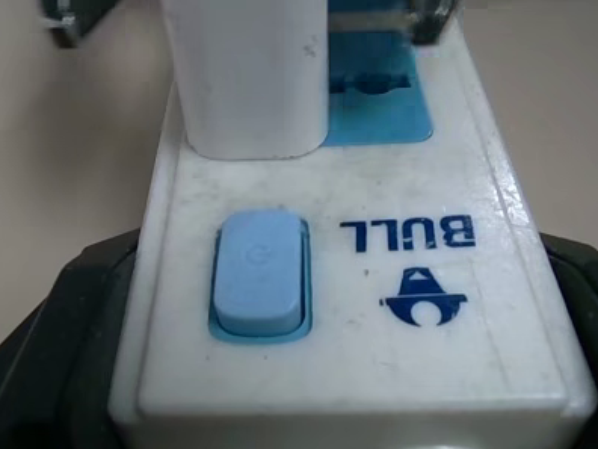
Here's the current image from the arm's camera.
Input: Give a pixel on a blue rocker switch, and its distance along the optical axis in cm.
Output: (262,277), 7 centimeters
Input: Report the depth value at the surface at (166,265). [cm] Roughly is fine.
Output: 8
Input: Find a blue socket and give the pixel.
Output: (379,108)
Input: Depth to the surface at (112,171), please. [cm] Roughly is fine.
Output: 14
